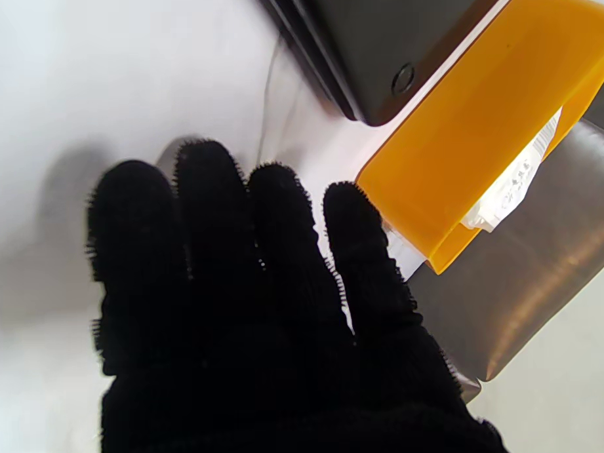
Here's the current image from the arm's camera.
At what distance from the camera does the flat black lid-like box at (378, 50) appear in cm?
~11.0 centimeters.

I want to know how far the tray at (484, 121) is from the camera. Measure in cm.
~17.2 centimeters.

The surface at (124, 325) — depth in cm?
~8.1 centimeters.

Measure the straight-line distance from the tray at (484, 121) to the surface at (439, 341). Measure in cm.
~42.9 centimeters.

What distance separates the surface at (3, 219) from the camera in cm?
~9.4 centimeters.

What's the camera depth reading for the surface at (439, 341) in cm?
~51.9 centimeters.

